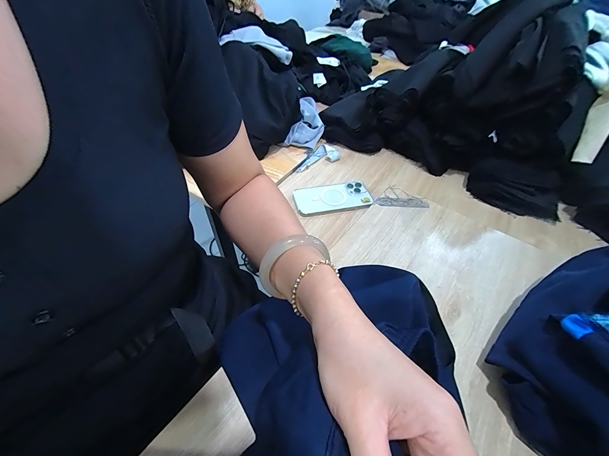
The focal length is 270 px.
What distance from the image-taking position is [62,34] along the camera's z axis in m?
0.14

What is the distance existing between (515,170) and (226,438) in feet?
2.18

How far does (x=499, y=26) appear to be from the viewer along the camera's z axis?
606 millimetres

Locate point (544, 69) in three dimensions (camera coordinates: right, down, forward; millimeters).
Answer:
(404, -268, 444)

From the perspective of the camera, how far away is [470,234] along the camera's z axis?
461mm

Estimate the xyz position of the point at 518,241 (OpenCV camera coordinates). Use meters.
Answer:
(0.362, 0.023, 0.445)

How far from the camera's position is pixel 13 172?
0.461 feet

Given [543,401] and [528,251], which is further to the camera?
[528,251]

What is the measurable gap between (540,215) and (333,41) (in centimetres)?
102.0

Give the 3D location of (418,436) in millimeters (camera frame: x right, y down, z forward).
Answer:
(57, 105, 133)

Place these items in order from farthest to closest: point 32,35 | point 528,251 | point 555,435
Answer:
1. point 528,251
2. point 555,435
3. point 32,35

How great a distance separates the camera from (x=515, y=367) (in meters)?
0.27

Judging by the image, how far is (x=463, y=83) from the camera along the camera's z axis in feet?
1.77

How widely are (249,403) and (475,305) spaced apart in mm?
316

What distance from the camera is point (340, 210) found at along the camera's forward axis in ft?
1.80

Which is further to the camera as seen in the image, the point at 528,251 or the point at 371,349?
the point at 528,251

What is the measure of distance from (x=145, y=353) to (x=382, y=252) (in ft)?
1.12

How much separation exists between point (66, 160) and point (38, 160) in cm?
1.1

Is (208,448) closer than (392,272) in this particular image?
Yes

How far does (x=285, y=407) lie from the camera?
0.571 feet

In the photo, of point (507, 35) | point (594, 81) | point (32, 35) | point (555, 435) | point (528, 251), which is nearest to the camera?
point (32, 35)

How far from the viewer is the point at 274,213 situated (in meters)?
0.28

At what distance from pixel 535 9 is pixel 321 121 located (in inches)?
18.62
